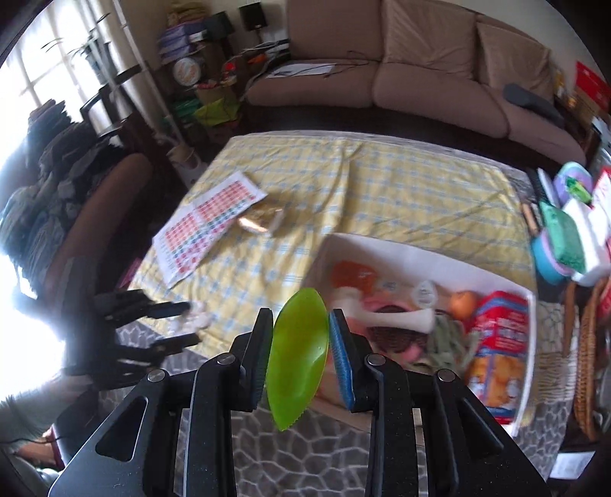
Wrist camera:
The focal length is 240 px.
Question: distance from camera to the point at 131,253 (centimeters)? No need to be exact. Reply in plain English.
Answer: 79 cm or so.

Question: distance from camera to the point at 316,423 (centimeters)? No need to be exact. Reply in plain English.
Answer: 23 cm or so.

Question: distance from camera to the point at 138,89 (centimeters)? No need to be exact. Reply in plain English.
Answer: 102 cm or so.

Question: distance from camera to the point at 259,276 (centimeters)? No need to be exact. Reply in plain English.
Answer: 35 cm or so.

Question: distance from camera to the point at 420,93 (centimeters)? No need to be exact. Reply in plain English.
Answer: 71 cm or so.

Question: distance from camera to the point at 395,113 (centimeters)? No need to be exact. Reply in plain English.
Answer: 80 cm or so.

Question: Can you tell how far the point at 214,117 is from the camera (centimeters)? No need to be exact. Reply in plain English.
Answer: Maybe 115 cm.

